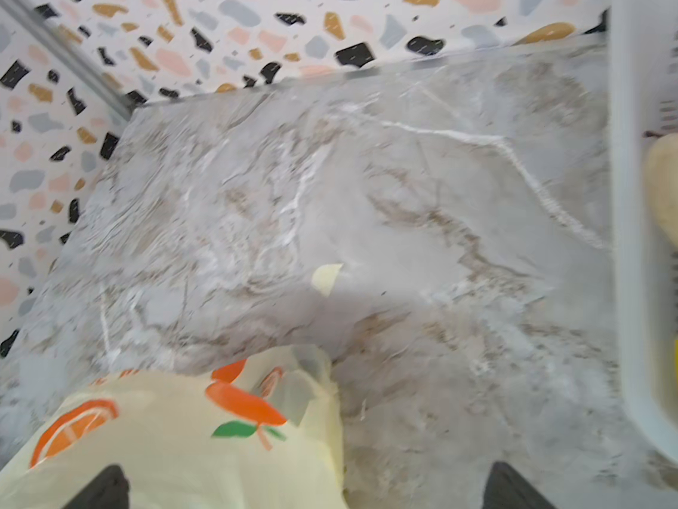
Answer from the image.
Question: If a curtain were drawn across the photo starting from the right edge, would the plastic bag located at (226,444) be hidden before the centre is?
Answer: No

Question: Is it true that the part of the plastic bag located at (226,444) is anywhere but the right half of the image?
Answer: Yes

